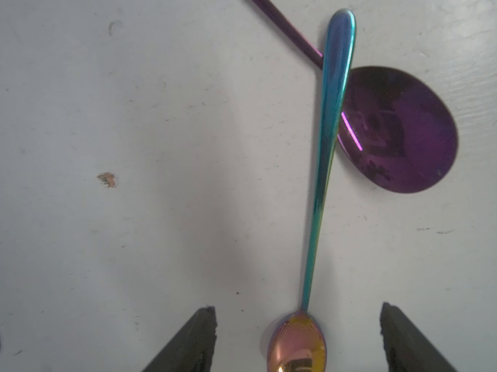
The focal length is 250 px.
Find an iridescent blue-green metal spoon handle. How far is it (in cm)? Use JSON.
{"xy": [341, 27], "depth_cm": 9.4}
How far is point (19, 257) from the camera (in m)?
0.189
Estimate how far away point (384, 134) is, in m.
0.100
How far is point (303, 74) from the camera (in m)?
0.108
